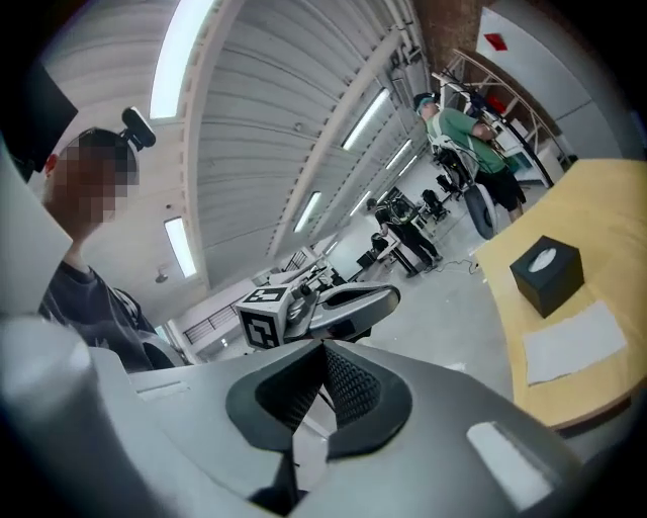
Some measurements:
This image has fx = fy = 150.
From the camera's point of view, is the surface at <358, 309> or the surface at <223, 335> farther away? Use a full sentence.
Between the surface at <223, 335> and the surface at <358, 309>, the more distant from the lens is the surface at <223, 335>.
What is the depth value of the surface at <268, 133>? Use a full sentence.
The picture puts the surface at <268, 133> at a depth of 1.53m.
What's the distance from my viewpoint to the surface at <439, 171>? Use a full sentence.
The depth of the surface at <439, 171> is 4.27m.
How far apart, point to point, are the surface at <268, 133> and the surface at <358, 309>? Use a full sentence.
The surface at <268, 133> and the surface at <358, 309> sit about 2.30m from each other.
What is the distance between the camera and the surface at <244, 193>? Use a full sentence.
In this image, the depth of the surface at <244, 193> is roughly 2.09m.
